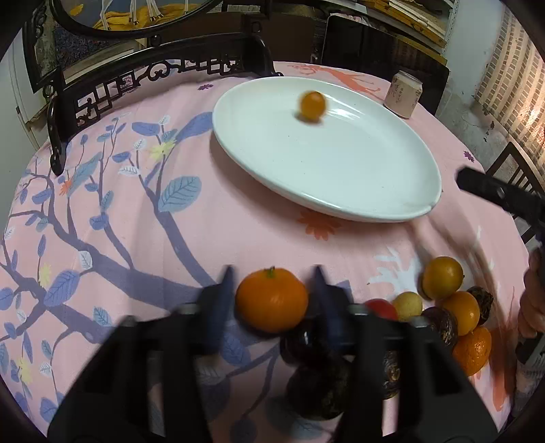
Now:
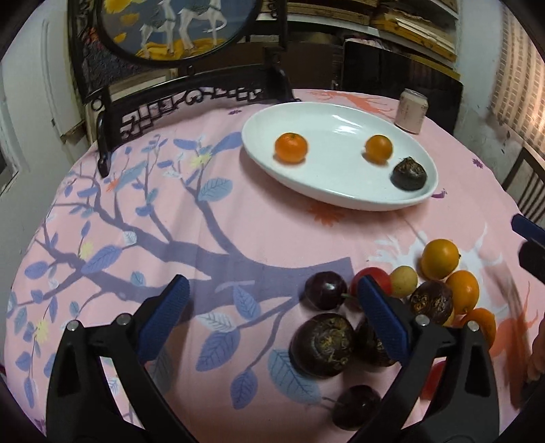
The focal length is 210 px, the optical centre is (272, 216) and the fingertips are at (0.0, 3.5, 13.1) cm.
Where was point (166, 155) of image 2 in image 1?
[123, 145]
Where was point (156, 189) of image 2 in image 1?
[111, 191]
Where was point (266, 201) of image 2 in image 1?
[245, 208]
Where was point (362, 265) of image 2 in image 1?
[363, 289]
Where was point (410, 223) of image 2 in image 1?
[410, 231]
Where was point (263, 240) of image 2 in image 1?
[245, 263]
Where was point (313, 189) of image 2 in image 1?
[305, 199]
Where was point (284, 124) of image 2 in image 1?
[264, 102]
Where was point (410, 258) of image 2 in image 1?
[411, 274]
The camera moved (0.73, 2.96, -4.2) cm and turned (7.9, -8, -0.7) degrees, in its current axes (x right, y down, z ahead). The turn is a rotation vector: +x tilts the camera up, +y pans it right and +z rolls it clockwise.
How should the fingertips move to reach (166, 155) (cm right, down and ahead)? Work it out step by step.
In image 1: (123, 145)
Lens distortion: too large to triangulate
Depth by eye ≈ 26.0 cm
Right of the camera ≈ -14.9 cm
Down from the camera ≈ -8.5 cm
Offset = (right, down, depth) - fingertips = (-14.9, -8.5, 26.0) - (0.0, 3.5, 13.1) = (-14.9, -12.0, 12.9) cm
Between the fingers? no
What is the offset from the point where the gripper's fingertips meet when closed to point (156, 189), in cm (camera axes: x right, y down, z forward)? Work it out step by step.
In image 1: (111, 191)
Lens distortion: noticeable, but triangulation still works here
Corrected for the turn = (111, 191) rotated by (-7.9, 8, 0.7) degrees = (154, 219)
Disparity in y = 219 - 189 = 30 px
Pixels from centre = 219 - 216 = 3 px
Depth = (focal length * move down - pixels from centre * move ahead) / disparity = (210 * 2.96 - 3 * (-4.2)) / 30 = (621.6 - (-12.6)) / 30 = 634.2 / 30 = 21.1 cm
Right of the camera ≈ -13.2 cm
Down from the camera ≈ -3.1 cm
Offset = (right, down, depth) - fingertips = (-13.2, -3.1, 21.1) - (0.0, 3.5, 13.1) = (-13.2, -6.6, 8.0) cm
Between the fingers? no
